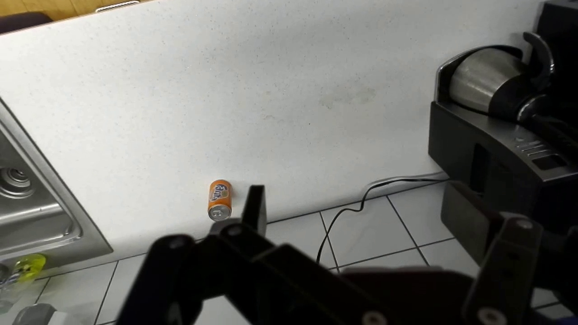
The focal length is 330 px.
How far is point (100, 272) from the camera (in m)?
0.935
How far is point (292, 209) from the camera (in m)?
0.952
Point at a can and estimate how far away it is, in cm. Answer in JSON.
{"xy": [219, 191], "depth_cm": 82.0}
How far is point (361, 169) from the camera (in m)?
0.908
